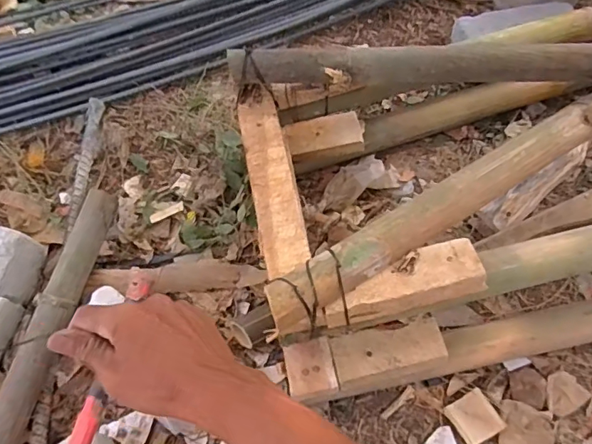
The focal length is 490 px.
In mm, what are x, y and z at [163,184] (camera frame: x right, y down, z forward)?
(-225, -63, 863)

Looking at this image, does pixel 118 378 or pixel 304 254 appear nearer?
pixel 118 378

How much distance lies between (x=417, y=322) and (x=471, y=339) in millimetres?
75

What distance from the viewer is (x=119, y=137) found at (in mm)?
893

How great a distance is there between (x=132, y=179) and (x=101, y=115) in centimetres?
14.0

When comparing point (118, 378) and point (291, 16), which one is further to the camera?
point (291, 16)

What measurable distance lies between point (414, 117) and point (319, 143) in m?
0.173

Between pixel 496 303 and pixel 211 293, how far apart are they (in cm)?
41.3

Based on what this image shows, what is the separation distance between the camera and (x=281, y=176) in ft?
2.077

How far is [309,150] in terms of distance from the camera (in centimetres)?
75.8

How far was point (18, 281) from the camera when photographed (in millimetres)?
726

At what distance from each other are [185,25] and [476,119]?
59.2 centimetres

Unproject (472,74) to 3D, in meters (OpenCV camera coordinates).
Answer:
(0.239, -0.199, 0.650)

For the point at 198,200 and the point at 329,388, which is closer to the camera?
the point at 329,388

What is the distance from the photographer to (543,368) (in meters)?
0.631

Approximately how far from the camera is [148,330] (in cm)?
37.5

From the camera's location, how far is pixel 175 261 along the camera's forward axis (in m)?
0.760

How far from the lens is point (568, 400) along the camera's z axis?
587mm

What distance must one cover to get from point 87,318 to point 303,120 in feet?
1.571

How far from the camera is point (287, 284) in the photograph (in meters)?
0.517

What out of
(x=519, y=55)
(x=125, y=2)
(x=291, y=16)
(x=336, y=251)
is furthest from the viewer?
(x=125, y=2)

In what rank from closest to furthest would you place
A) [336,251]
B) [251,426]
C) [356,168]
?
1. [251,426]
2. [336,251]
3. [356,168]

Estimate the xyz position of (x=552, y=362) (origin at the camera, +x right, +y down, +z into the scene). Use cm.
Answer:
(34.3, 18.7, 63.4)
